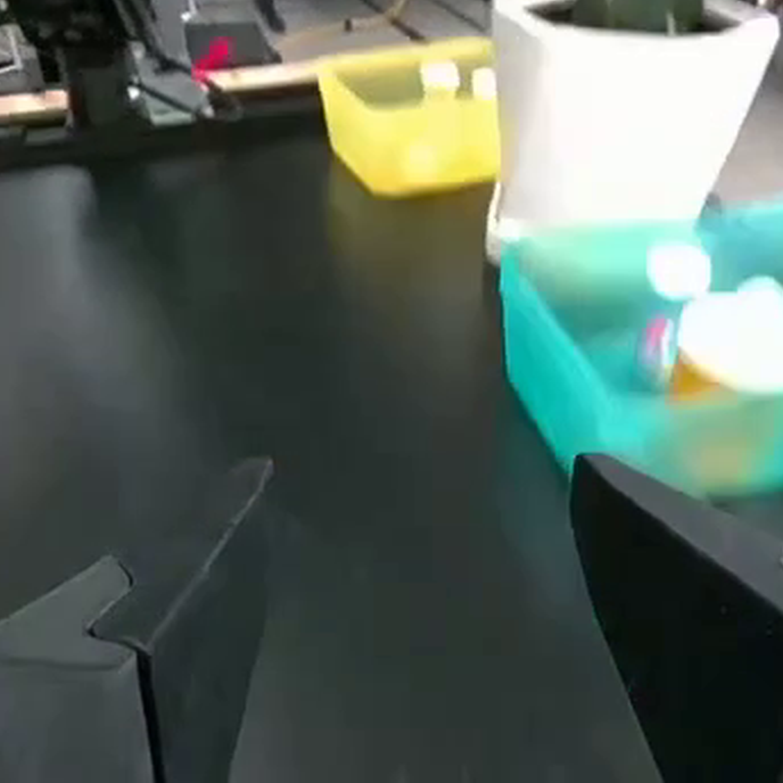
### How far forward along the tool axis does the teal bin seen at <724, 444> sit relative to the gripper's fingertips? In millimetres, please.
149

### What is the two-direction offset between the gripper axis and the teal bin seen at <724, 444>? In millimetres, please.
120 right, then 66 down

